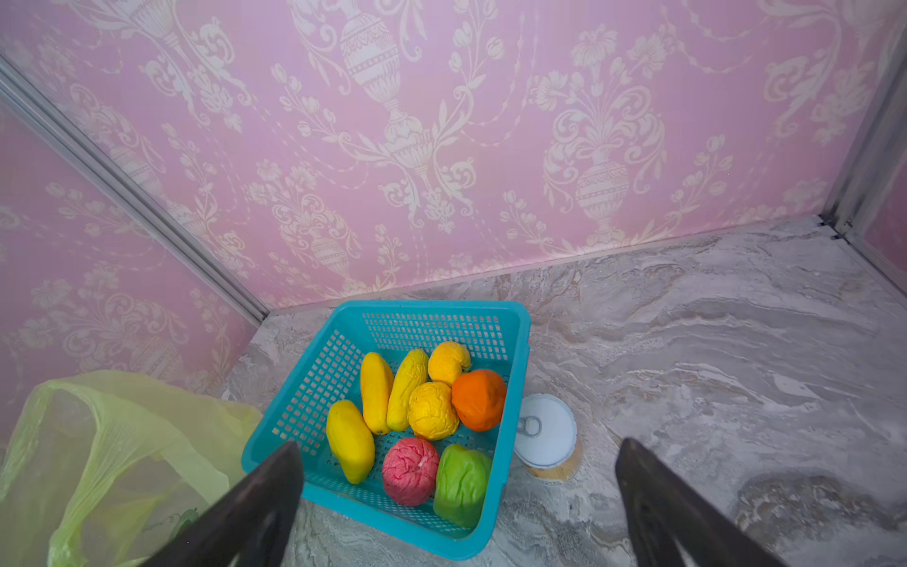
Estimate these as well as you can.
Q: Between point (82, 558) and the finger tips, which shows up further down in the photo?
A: Point (82, 558).
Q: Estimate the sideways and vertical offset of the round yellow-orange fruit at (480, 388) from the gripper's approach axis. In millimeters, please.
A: Right by 34 mm / down by 208 mm.
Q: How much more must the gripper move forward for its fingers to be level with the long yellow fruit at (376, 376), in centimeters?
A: 32.0 cm.
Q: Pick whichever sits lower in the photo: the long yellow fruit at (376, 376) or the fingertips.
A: The fingertips.
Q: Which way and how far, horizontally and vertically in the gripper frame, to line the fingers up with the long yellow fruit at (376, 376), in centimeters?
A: Left by 12.1 cm / down by 27.1 cm.
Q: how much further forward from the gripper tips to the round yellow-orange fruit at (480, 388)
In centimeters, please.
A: 23.2 cm.
